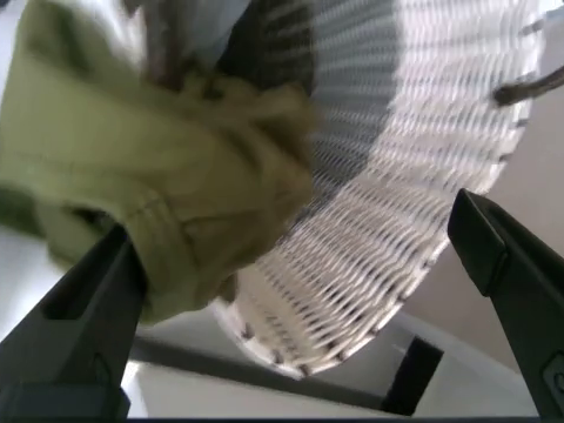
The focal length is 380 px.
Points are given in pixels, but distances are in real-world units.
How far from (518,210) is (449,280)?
20.6 centimetres

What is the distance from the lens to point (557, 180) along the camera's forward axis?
767 millimetres

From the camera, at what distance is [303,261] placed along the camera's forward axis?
14.65 inches

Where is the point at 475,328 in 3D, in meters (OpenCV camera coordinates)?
(0.400, 0.242, 0.782)

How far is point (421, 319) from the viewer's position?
34.11 inches

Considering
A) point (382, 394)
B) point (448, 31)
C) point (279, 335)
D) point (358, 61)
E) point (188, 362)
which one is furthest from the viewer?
point (382, 394)

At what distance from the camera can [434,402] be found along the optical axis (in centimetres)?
98.6

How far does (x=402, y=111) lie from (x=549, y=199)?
0.560m

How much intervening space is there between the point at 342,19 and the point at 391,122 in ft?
0.494

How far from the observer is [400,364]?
3.555 ft

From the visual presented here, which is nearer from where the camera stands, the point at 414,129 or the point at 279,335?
the point at 279,335

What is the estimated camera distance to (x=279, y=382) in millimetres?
863

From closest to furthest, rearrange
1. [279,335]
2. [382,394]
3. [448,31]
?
[279,335] < [448,31] < [382,394]

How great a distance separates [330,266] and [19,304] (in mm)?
509

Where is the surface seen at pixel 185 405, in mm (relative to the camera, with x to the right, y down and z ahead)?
(-151, 302, 587)

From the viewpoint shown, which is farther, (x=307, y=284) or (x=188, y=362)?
(x=188, y=362)

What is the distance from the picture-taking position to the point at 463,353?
78.1 centimetres

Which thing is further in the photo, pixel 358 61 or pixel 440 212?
pixel 358 61

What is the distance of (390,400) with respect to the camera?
107.0 centimetres

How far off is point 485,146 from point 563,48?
0.767 m

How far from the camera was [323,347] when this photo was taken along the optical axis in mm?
291

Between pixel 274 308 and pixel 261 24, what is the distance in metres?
0.413

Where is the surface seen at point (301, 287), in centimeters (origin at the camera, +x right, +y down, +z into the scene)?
(1.8, 6.9, 34.6)
